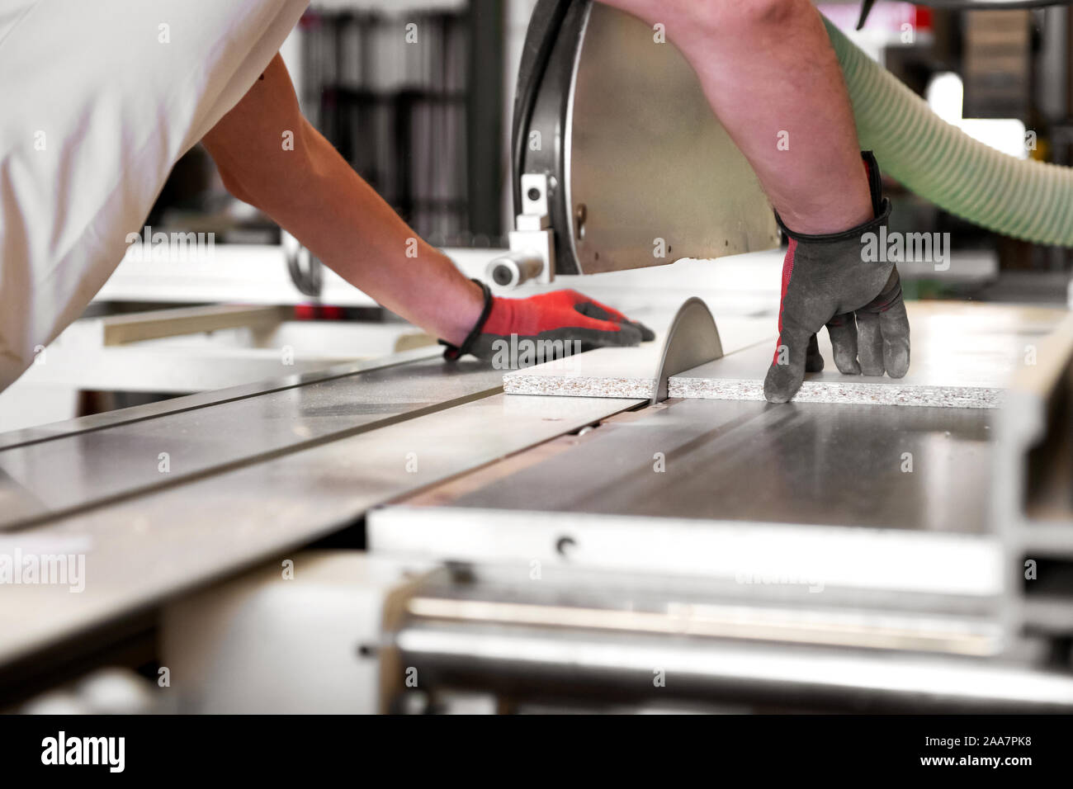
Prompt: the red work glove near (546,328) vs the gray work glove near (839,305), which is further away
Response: the red work glove

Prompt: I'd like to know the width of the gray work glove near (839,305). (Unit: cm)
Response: 10.9cm

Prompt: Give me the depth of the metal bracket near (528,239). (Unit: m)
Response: 1.432m

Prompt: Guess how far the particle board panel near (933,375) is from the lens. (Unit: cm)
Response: 148.7cm

